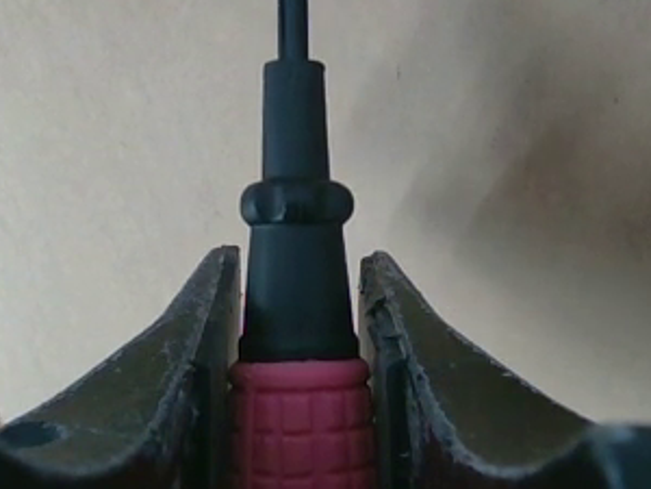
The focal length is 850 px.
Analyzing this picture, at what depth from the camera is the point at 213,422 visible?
97 mm

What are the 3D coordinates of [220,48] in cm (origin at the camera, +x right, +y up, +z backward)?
(-2.3, 4.2, -18.0)

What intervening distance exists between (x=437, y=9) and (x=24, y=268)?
213 mm

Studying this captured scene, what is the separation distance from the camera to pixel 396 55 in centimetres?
14.9

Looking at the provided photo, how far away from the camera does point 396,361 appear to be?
3.94 inches

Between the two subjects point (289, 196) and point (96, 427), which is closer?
point (96, 427)

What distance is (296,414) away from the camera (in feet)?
0.356

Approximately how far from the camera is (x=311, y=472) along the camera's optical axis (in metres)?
0.107

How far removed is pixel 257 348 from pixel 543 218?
56 millimetres

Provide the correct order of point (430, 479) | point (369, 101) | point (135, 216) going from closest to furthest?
point (430, 479) < point (369, 101) < point (135, 216)

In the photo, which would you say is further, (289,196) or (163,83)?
(163,83)

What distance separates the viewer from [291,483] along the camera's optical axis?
0.107 metres

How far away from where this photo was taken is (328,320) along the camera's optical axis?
115 mm

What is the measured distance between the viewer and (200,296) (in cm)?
12.2

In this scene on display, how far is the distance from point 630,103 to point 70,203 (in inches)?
7.20

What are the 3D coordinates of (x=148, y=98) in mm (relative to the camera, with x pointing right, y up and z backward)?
(-44, 36, -207)

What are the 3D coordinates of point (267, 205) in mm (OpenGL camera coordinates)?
(-8, 5, -116)

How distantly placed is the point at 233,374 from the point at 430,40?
66 millimetres

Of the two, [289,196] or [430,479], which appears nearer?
[430,479]

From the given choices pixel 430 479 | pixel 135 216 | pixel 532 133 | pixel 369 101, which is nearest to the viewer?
pixel 430 479

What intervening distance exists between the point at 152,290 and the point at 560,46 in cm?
15.3

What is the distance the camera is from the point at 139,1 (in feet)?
0.630
